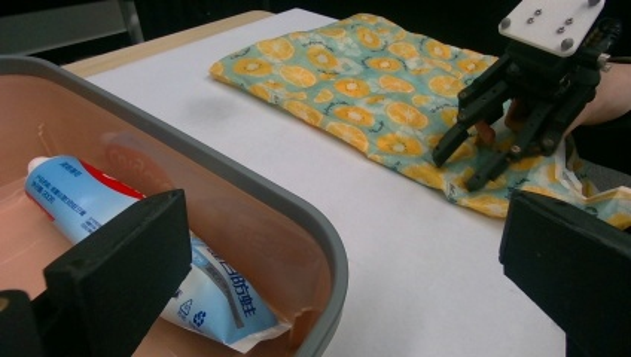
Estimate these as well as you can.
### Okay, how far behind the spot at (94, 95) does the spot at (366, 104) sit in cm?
around 18.9 centimetres

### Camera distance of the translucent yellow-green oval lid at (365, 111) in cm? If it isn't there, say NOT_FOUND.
NOT_FOUND

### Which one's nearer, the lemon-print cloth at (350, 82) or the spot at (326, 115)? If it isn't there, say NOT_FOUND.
the spot at (326, 115)

